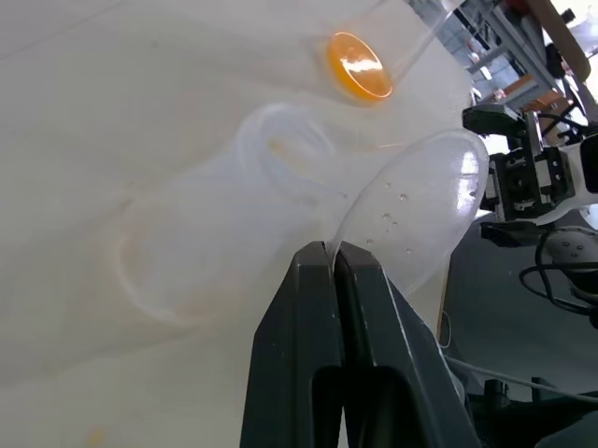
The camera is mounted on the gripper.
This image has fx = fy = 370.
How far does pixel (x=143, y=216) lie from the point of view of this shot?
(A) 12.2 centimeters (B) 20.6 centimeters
(B) 20.6 centimeters
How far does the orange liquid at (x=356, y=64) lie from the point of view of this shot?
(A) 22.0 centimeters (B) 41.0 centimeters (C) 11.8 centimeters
(B) 41.0 centimeters
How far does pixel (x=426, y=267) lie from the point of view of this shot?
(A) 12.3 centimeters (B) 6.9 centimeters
(A) 12.3 centimeters
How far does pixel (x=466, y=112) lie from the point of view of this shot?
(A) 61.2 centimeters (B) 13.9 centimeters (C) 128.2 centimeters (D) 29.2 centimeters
(D) 29.2 centimeters
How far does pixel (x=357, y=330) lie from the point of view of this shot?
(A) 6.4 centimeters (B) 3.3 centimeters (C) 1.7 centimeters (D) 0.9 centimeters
(A) 6.4 centimeters
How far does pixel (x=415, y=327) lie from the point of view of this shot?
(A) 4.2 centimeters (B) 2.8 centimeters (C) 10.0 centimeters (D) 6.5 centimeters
(D) 6.5 centimeters
